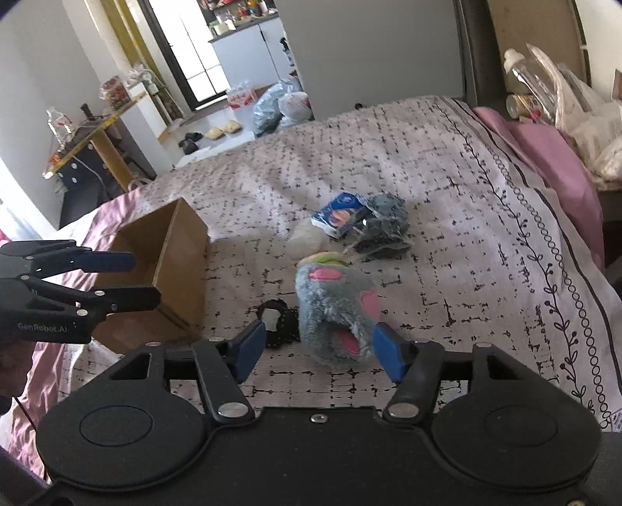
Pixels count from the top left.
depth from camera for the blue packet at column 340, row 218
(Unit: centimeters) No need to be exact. 38 cm
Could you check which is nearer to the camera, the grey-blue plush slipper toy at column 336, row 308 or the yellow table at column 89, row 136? the grey-blue plush slipper toy
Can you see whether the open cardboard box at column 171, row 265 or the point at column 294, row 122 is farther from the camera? the point at column 294, row 122
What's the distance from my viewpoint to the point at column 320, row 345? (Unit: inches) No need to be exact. 10 in
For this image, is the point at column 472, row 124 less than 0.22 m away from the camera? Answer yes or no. no
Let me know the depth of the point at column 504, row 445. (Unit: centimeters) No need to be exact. 4 cm
